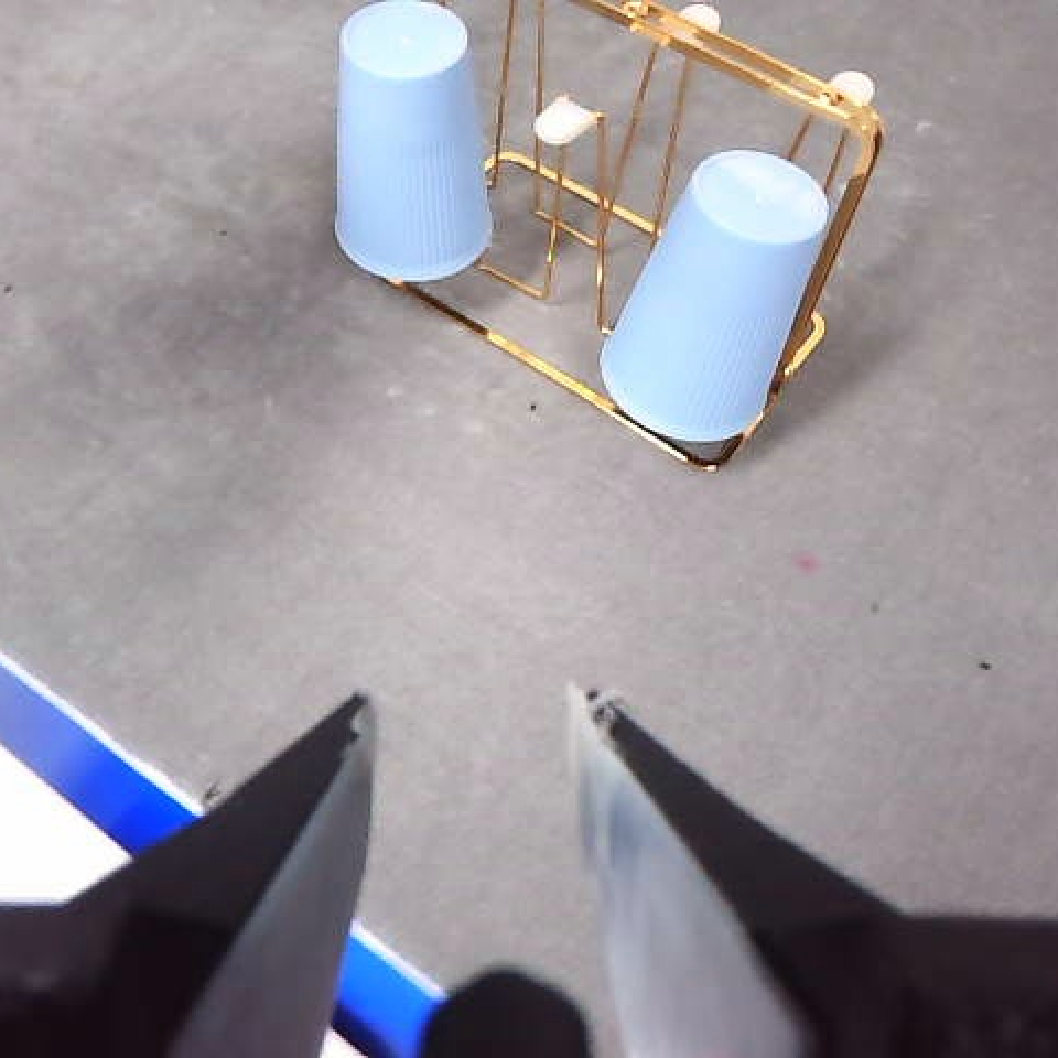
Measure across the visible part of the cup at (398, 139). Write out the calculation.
True size ≈ 6.6 cm
Edges: (338, 139), (481, 139)
Size in the image = 481 - 338 = 143 px
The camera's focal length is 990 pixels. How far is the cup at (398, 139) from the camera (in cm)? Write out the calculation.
Depth = focal length * true size / size in the image = 990 * 6.6 / 143 = 45.7 cm
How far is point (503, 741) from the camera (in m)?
0.431
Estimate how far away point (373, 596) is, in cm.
46.3
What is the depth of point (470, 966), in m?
0.387
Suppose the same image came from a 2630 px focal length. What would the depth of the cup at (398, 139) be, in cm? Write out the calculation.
Depth = focal length * true size / size in the image = 2630 * 6.6 / 143 = 121.4 cm
